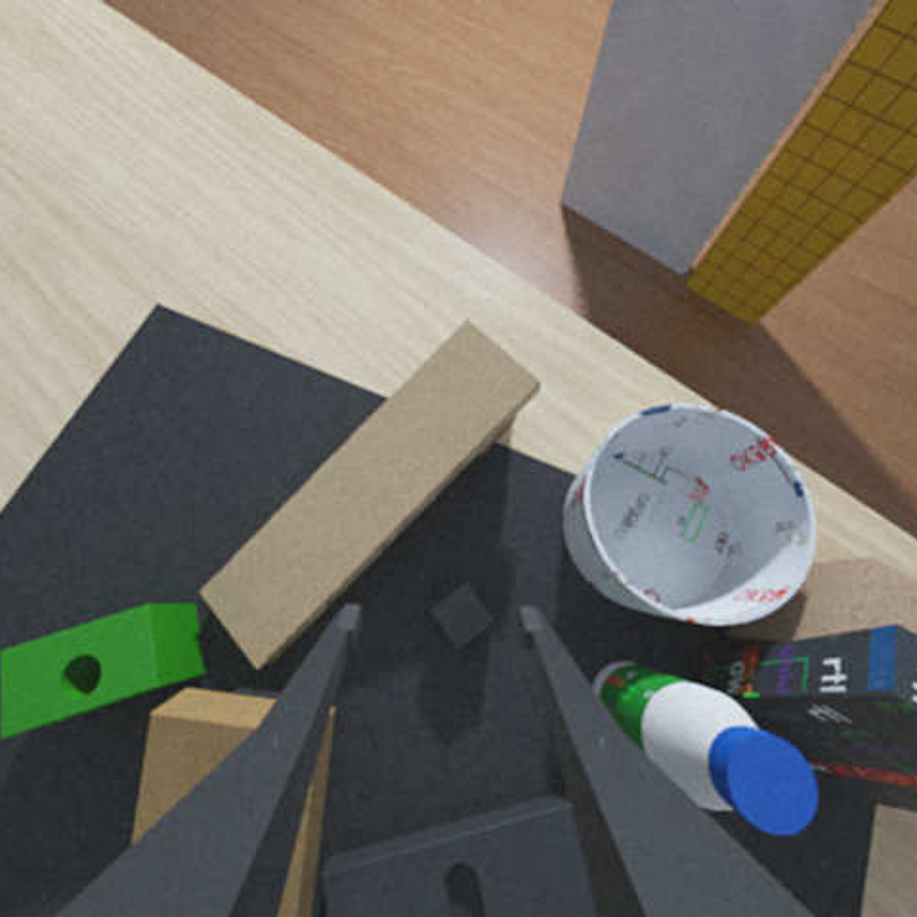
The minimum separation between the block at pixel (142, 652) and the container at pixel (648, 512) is 0.255 m.
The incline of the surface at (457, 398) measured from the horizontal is 12 deg.
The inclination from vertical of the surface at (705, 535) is 90 deg.
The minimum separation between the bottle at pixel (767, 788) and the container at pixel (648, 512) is 0.029 m.
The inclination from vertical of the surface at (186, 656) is 0 deg.
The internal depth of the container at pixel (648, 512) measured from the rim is 0.069 m.
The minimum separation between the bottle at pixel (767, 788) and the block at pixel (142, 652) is 0.253 m.
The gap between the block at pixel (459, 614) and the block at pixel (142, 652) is 0.156 m.
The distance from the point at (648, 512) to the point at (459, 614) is 0.153 m.
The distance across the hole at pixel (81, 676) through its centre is 0.023 m.
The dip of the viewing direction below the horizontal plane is 72 deg.
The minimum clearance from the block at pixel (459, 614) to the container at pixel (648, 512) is 0.068 m.
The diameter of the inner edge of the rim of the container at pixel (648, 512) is 0.119 m.
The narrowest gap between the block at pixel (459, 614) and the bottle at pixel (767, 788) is 0.075 m.
